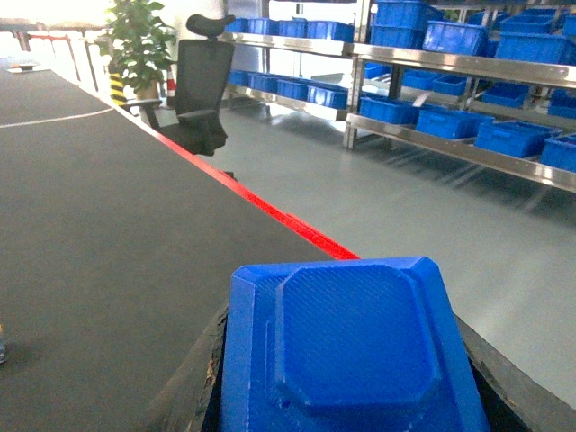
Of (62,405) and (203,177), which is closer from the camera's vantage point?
(62,405)

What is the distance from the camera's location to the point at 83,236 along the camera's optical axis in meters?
0.625

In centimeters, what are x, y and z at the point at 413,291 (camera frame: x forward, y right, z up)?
(7.1, 2.3, -1.3)

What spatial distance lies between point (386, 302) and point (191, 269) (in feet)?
1.702

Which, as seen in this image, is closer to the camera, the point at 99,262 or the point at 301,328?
the point at 301,328

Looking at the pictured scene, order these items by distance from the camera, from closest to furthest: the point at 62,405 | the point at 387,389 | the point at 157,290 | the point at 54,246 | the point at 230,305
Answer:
the point at 387,389, the point at 230,305, the point at 62,405, the point at 157,290, the point at 54,246

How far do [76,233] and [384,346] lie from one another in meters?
0.695

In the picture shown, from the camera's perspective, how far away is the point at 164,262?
569 mm

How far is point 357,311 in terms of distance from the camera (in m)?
0.068

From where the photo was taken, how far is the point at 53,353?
16.08 inches

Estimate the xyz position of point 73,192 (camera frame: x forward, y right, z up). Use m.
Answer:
(0.774, -0.476, 0.071)

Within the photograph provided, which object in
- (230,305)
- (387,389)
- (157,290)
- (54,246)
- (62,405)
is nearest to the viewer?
(387,389)

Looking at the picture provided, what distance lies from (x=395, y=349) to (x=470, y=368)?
1.7 cm

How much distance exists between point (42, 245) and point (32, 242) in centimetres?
2.1

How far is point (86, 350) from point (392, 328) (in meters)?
0.449

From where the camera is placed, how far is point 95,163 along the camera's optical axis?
912mm

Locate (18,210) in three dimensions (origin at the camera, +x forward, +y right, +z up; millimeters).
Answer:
(699, -536, 30)

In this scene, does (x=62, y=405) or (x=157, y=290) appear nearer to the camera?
(x=62, y=405)

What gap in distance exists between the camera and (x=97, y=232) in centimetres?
63.9

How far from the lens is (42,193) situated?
76.5 cm

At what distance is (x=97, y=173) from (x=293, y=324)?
0.938m

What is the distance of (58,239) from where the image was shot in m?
0.614

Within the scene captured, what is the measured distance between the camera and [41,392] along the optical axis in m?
0.367
